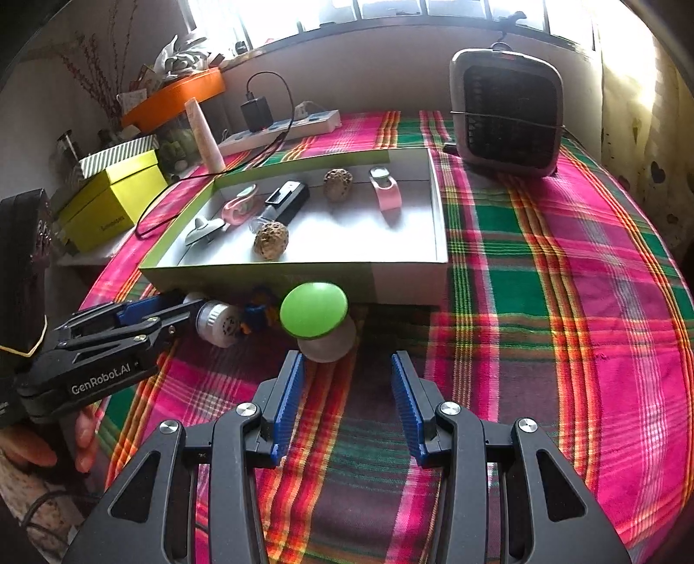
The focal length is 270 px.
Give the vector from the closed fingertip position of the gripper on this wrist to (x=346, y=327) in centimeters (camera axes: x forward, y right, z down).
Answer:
(0.7, 0.0, -1.8)

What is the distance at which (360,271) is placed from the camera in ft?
0.44

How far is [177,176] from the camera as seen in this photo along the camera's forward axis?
1.478 feet

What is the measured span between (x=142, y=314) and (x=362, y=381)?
164 mm

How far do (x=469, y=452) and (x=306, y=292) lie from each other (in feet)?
0.33

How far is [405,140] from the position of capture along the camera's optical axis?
12.45 inches

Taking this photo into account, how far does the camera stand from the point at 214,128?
1.722 ft

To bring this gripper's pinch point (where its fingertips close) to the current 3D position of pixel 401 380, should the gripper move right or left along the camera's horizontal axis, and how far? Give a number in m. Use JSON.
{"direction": "right", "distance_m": 0.021}

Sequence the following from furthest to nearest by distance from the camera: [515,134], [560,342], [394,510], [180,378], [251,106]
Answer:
[251,106], [515,134], [180,378], [560,342], [394,510]

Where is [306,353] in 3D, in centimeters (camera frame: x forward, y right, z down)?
(13.9, -2.0, 3.3)

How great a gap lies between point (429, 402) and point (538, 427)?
0.131ft

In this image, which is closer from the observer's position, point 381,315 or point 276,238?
point 381,315

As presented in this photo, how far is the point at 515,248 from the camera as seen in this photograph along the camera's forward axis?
0.16 metres

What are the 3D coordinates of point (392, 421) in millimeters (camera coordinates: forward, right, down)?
(113, 22, 61)

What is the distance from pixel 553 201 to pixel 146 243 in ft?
1.61

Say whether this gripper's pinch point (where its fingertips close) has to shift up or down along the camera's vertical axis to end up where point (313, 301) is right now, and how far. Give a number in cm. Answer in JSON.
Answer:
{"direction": "up", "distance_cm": 3.1}

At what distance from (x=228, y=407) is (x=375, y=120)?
47.1 cm

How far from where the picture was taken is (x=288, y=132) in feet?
1.25

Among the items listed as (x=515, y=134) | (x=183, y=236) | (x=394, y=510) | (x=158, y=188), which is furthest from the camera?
(x=158, y=188)

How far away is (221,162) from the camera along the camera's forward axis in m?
0.38

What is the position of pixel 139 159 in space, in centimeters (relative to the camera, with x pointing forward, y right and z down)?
(35.8, -40.2, -25.6)

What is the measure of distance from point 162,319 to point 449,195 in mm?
238

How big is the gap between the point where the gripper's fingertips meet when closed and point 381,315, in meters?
0.04

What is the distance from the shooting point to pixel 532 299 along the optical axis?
13.4 cm

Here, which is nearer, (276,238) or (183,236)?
(276,238)

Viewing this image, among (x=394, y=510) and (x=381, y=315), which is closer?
(x=394, y=510)

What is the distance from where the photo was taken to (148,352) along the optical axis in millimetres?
97
